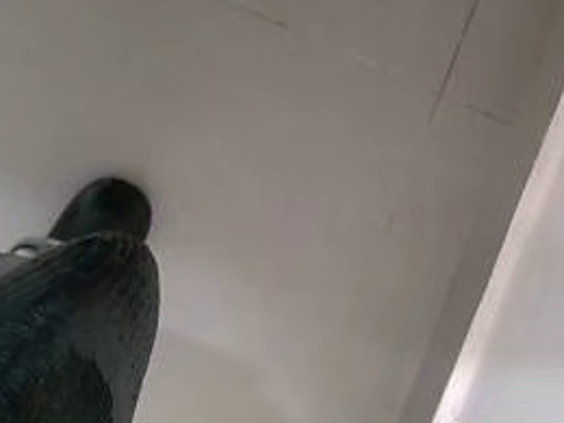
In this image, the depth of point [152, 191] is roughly 67.6 centimetres.
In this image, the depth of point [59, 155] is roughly 65.7 centimetres.
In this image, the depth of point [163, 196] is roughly 67.8 centimetres.
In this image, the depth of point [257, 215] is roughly 69.6 centimetres.
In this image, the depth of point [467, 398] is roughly 69.2 centimetres.
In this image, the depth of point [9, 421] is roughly 6.8 centimetres.
